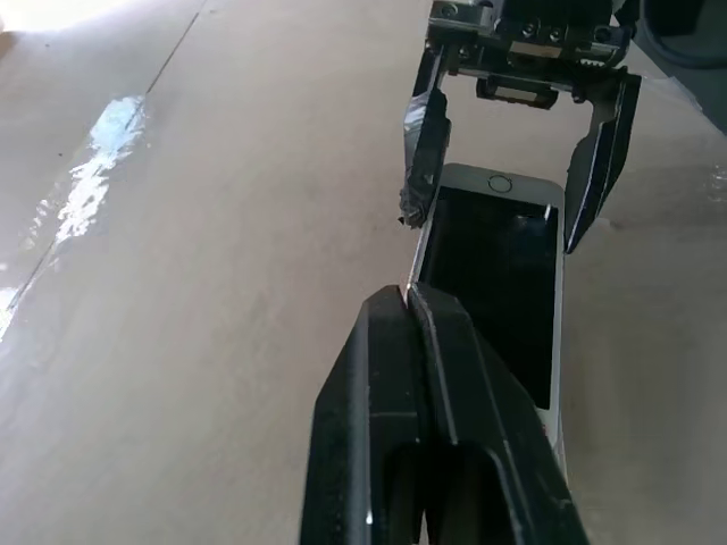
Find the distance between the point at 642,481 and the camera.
5.8 in.
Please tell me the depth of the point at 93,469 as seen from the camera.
6.5 in.
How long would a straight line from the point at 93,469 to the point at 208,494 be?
1.8 in.
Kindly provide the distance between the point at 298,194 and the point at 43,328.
5.5 in.
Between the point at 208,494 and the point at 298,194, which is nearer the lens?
The point at 208,494.
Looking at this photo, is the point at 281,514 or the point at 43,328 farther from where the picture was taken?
The point at 43,328.
